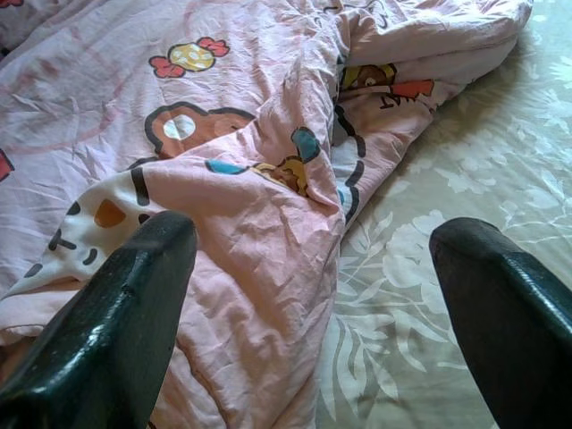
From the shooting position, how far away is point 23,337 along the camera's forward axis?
0.760ft

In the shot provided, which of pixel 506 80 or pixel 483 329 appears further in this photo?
pixel 506 80

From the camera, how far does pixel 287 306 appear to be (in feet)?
0.727

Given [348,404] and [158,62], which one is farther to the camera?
[158,62]

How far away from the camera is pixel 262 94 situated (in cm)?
40.8

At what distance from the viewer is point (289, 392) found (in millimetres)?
216

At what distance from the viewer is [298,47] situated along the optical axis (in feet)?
1.462

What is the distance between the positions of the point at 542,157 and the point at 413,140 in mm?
157

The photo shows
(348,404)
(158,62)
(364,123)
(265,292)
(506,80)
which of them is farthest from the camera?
(506,80)

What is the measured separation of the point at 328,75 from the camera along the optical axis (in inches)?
11.68

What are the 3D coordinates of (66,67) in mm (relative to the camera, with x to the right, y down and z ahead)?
(-236, -154, 369)

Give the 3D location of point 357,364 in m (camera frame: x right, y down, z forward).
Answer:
(0.052, 0.116, 0.270)

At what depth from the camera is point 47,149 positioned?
0.342 meters

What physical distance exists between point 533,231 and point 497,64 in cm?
23.1

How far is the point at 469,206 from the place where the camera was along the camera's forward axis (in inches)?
13.93

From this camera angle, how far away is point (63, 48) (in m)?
0.372

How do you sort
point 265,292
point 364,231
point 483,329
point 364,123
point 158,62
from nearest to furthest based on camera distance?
1. point 483,329
2. point 265,292
3. point 364,231
4. point 364,123
5. point 158,62

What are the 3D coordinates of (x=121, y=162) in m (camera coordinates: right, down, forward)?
(-0.166, -0.050, 0.348)

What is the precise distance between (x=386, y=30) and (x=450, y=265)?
307mm

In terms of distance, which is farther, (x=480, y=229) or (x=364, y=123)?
(x=364, y=123)

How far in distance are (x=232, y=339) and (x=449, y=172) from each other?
0.285 metres

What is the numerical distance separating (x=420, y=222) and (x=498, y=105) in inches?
8.60

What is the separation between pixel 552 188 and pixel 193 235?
40.9 cm
